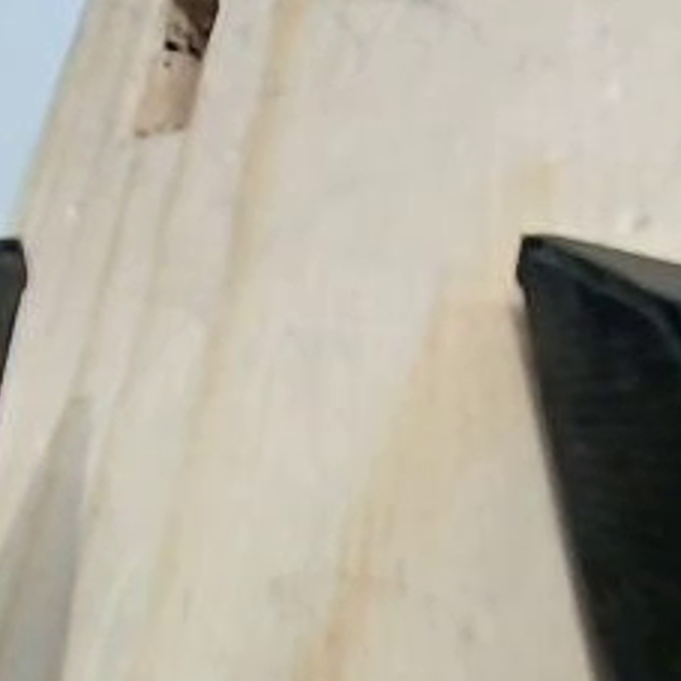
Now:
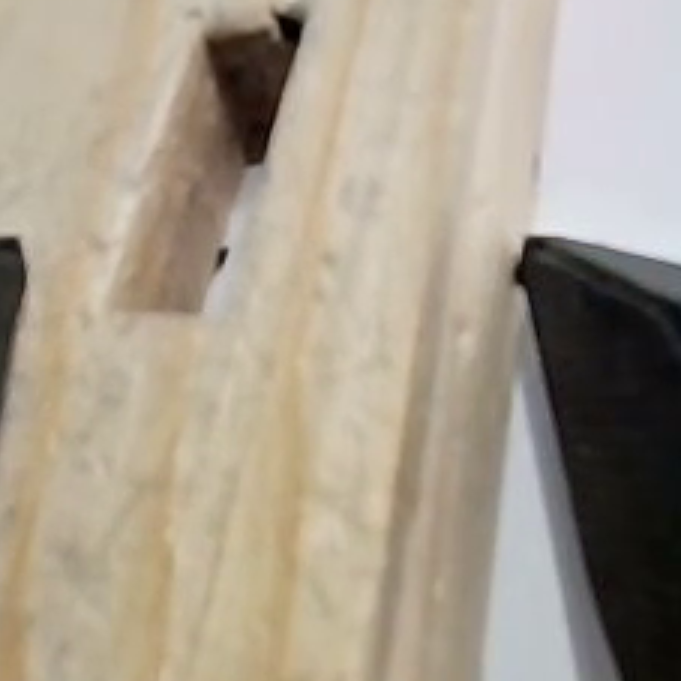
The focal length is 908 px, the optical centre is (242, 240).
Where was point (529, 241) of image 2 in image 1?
on the gripper
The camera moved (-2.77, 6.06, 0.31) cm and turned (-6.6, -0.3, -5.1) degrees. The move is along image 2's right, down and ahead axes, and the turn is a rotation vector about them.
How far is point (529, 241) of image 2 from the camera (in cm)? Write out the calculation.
Same point in image 1: it moves with the camera, so can't triangulate
Estimated depth ≈ 9.4 cm
